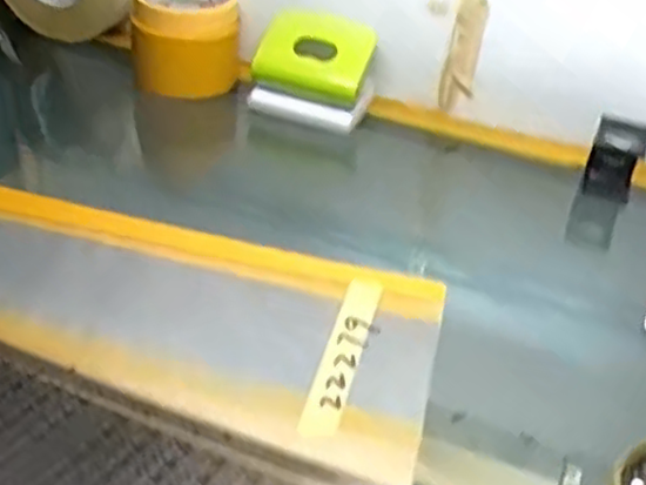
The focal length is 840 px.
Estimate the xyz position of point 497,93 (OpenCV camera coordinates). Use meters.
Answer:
(0.158, -0.135, 0.765)

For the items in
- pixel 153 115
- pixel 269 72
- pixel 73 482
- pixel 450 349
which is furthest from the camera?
pixel 450 349

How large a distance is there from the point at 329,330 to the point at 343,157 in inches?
13.04

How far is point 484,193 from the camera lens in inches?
32.17

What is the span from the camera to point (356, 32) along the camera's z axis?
73.4cm

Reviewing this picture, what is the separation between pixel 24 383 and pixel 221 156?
1.519 ft

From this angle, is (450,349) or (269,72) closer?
(269,72)

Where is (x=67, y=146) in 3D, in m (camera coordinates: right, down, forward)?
(-0.302, -0.114, 0.988)

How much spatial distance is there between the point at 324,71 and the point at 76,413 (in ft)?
1.433

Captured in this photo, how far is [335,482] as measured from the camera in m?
0.339

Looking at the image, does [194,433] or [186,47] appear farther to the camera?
[186,47]

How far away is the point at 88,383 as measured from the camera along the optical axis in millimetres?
407

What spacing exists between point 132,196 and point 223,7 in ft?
0.837

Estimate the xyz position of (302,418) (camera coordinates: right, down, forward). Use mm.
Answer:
(-11, 96, 455)

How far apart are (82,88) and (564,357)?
0.597 m

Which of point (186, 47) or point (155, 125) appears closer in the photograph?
point (186, 47)

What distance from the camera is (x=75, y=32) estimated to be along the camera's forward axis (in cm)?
81.6

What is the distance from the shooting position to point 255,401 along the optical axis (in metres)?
0.468

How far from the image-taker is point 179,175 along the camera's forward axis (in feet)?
2.880

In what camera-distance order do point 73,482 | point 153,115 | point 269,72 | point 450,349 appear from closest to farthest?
point 73,482, point 269,72, point 153,115, point 450,349

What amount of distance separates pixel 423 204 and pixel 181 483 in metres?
0.539

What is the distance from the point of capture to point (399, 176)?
825mm

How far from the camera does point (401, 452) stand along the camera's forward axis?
43.5 centimetres
